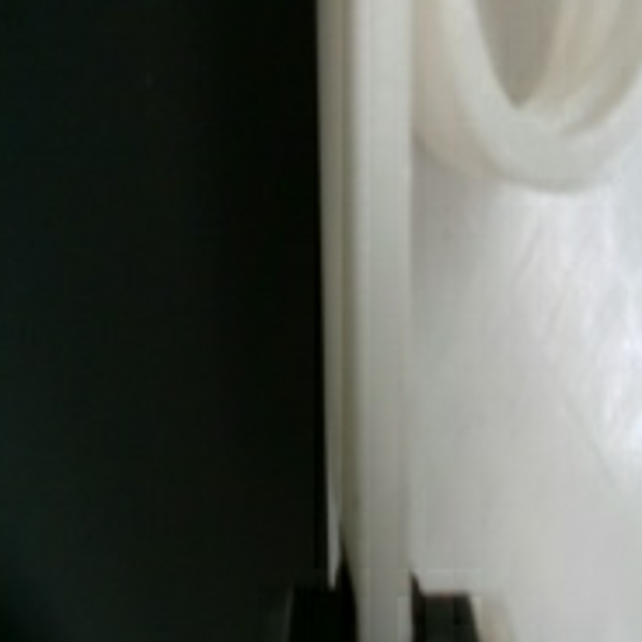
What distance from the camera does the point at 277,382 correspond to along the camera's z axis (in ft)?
0.370

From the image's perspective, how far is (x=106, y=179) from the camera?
107mm

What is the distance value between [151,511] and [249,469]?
2.1 cm

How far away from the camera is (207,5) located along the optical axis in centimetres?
10.4

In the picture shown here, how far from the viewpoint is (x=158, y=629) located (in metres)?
0.119

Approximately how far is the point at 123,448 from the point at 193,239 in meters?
0.028

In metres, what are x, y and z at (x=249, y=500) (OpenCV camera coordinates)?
(-0.015, 0.021, 0.116)

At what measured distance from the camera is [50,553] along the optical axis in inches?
4.57

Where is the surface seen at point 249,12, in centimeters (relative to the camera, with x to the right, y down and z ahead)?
(-1.3, -3.2, 10.4)

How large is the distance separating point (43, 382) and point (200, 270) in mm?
33

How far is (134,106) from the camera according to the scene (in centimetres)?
10.6

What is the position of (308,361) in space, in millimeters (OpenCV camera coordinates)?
(-2, 5, 112)

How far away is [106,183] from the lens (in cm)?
10.7

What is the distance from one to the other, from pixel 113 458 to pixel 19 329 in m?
0.022

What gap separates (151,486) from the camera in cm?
11.5

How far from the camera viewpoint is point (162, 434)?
4.46 inches

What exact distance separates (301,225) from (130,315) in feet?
0.115
